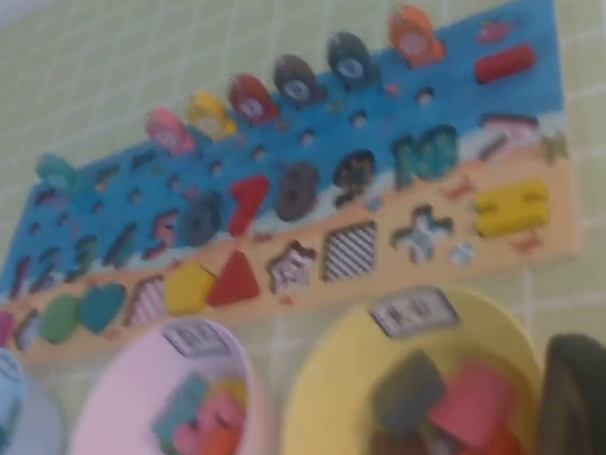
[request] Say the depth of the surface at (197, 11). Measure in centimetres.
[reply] About 74.7 centimeters from the camera.
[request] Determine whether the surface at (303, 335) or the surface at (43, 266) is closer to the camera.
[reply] The surface at (303, 335).
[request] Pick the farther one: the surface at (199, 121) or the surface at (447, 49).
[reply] I'd go with the surface at (199, 121).
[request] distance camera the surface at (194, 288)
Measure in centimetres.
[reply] Somewhere near 53.1 centimeters.
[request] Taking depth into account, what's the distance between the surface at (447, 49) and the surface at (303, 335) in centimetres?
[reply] Close to 19.9 centimeters.
